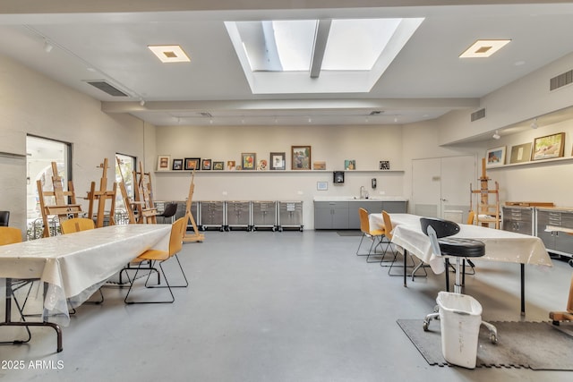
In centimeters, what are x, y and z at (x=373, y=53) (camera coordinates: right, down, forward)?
(175, -277, 499)

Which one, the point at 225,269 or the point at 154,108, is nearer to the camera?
the point at 225,269

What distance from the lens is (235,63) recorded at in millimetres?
4285

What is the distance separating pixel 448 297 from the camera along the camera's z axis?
2.06 m

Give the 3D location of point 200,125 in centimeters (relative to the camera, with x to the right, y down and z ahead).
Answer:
(-296, -226, 859)

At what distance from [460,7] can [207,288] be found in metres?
4.39

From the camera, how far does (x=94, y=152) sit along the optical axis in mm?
5848

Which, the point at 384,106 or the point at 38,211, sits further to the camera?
the point at 384,106

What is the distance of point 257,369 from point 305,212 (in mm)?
6778

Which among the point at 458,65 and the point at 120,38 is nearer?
the point at 120,38

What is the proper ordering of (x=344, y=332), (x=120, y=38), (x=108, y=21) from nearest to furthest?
(x=344, y=332) < (x=108, y=21) < (x=120, y=38)

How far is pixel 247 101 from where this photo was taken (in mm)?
6035

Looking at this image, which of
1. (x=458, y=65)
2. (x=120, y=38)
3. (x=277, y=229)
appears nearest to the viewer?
(x=120, y=38)

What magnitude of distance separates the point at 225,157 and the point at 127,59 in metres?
4.63

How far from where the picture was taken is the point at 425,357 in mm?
1916

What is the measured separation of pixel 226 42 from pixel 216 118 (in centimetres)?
414

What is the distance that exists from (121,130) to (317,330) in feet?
23.5

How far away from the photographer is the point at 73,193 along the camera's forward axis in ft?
13.8

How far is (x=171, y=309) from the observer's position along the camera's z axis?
274 cm

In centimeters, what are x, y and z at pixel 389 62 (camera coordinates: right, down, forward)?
(176, -222, 427)

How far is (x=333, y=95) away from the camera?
18.8ft

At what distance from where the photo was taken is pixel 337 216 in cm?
812

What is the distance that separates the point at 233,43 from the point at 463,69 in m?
4.07
